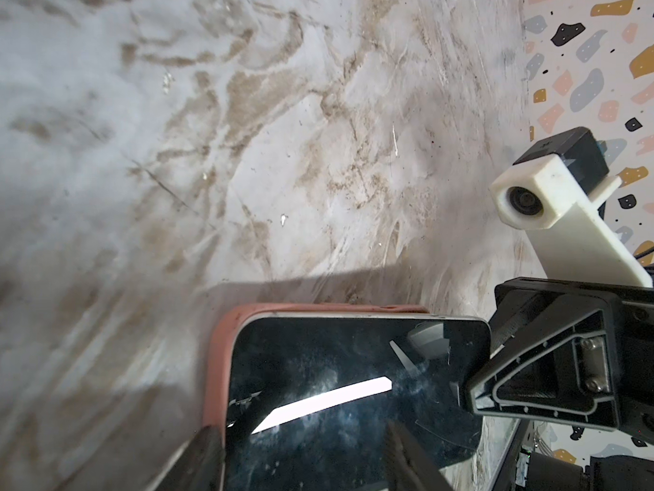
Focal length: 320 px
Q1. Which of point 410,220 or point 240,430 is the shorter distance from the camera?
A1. point 240,430

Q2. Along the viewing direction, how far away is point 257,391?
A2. around 102 mm

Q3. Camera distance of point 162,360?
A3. around 92 mm

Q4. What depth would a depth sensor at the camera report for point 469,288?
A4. around 311 mm

